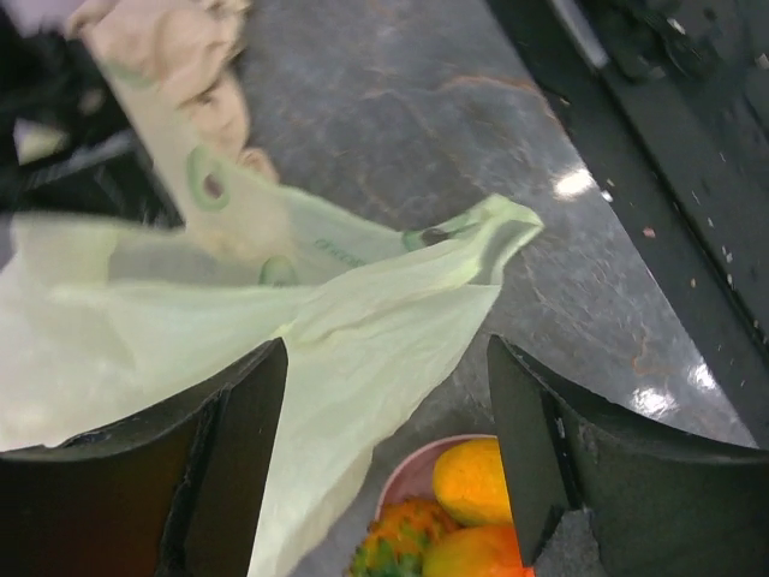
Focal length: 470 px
The separation between the fingertips and the pineapple measures 23.7 cm.
The gap from the gripper tips to the plastic bag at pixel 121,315 is around 24.9 cm.
In the gripper's forward direction, the gap from the tips to the pink plate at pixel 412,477 measures 4.6 cm.
From the lens, the orange-yellow fruit at pixel 469,475 is about 31.2 cm away.
The lateral shift required before the jaws line up with the pink plate is 1.9 cm to the right.
Aligning the TCP with the orange-yellow fruit at pixel 469,475 requires a shift to the right.
